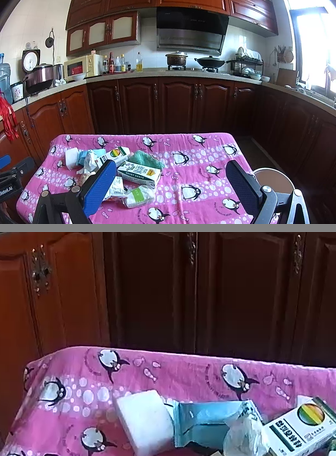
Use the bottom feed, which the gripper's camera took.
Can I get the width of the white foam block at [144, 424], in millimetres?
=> 61 millimetres
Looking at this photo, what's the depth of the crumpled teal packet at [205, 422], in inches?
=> 15.5 inches
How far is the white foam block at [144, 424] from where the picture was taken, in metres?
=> 0.405 metres
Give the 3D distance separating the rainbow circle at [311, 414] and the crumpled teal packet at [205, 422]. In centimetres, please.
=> 12.8 centimetres
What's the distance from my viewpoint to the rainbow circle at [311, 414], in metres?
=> 0.391 metres
